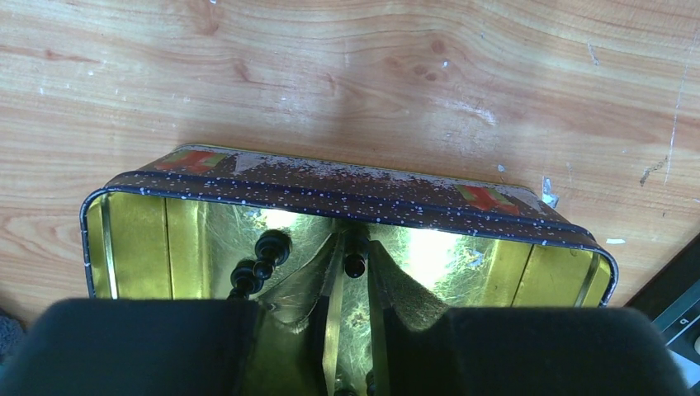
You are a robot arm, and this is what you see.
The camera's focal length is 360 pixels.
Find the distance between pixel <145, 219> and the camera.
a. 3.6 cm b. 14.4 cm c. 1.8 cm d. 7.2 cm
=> b
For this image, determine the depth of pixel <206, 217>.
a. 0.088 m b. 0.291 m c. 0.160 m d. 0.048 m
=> c
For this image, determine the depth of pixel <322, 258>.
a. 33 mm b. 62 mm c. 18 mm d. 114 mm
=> d
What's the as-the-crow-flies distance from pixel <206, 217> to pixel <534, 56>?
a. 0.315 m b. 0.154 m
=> b
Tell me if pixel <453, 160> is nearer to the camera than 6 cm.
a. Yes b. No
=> b
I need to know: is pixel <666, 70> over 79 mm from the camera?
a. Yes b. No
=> a
